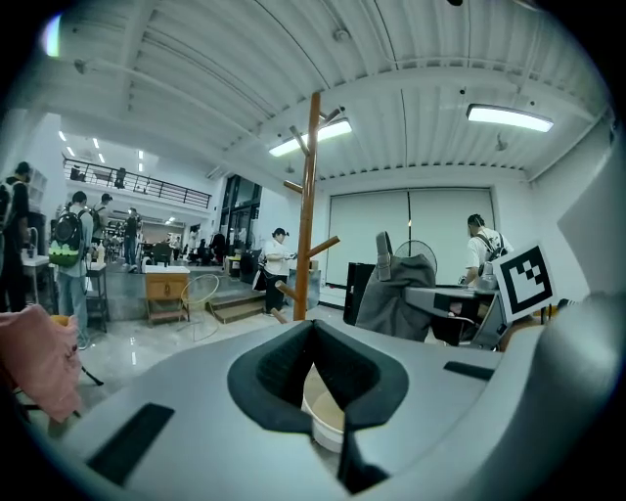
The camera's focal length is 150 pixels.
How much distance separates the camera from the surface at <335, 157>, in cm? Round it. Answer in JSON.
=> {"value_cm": 273}
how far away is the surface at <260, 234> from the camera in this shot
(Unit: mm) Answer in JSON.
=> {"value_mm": 5066}
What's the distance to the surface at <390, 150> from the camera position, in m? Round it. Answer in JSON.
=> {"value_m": 2.27}
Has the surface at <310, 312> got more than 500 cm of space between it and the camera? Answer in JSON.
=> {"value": false}
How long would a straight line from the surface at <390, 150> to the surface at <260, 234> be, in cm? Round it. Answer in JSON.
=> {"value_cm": 453}
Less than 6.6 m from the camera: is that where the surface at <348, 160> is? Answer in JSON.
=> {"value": true}
